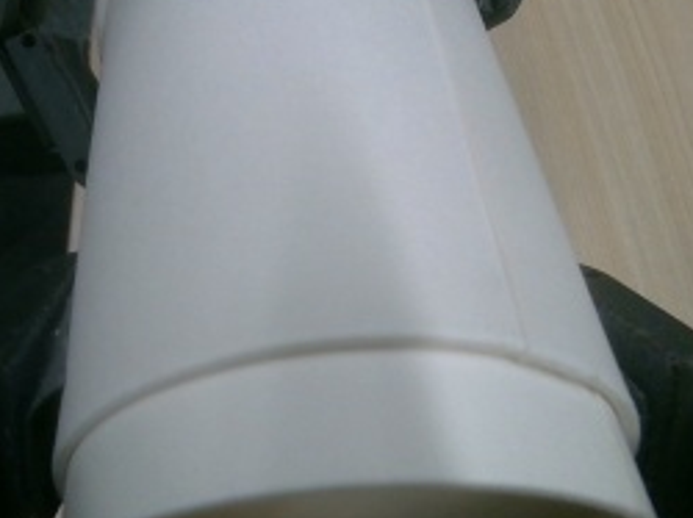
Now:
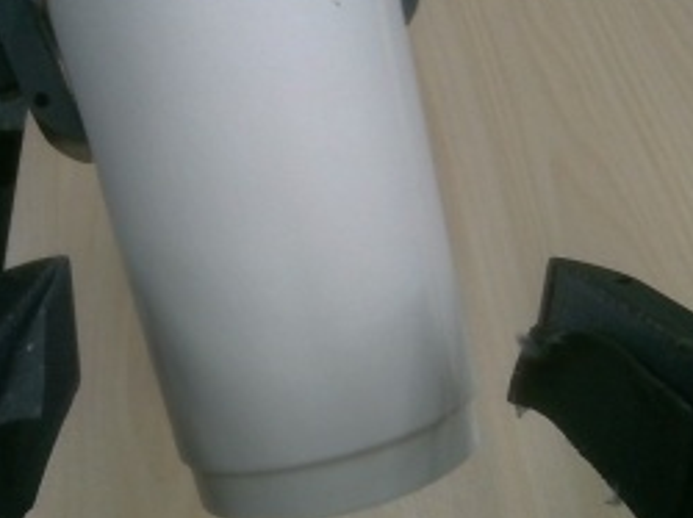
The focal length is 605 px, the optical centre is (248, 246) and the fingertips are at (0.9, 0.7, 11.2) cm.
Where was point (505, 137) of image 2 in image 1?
[652, 83]
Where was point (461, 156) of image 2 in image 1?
[595, 111]
